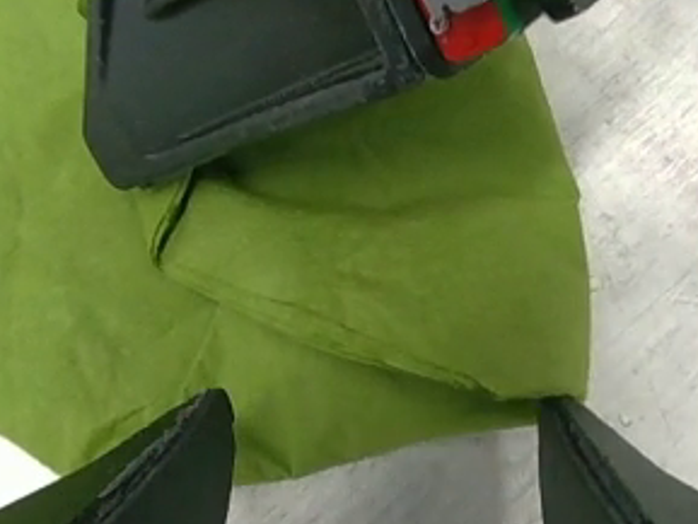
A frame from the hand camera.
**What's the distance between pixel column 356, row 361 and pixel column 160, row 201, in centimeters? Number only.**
4.7

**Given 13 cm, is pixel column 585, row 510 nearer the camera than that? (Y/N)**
Y

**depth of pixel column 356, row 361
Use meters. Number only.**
0.176

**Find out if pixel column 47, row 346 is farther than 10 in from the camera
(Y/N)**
N

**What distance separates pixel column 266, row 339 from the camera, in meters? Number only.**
0.179

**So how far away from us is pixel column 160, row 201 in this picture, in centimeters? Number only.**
18.1

